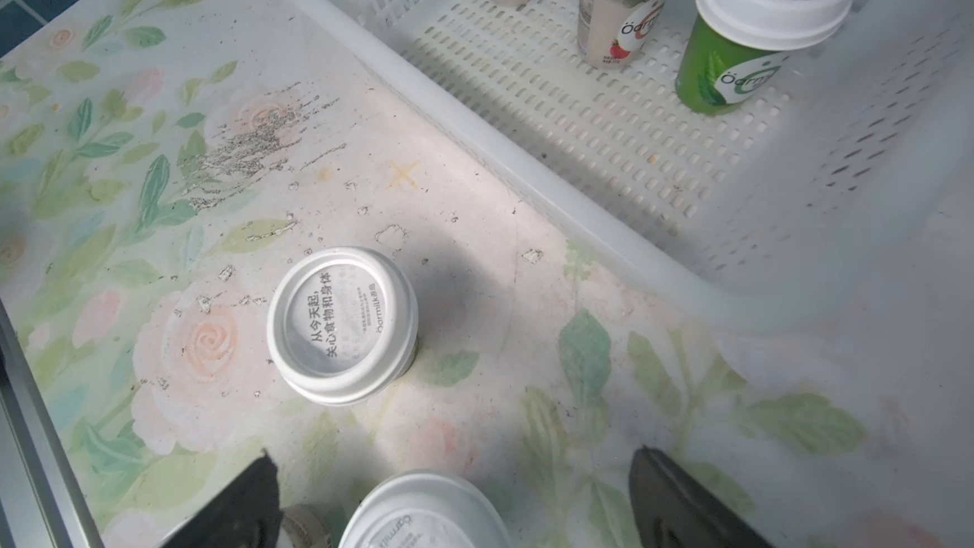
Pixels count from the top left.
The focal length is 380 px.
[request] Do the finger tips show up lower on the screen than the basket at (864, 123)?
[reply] Yep.
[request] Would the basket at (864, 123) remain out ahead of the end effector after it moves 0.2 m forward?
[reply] nope
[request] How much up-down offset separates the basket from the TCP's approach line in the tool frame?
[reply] The basket is 0.06 m up.
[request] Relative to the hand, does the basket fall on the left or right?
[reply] Right.
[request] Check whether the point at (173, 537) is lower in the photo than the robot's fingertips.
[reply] Yep.
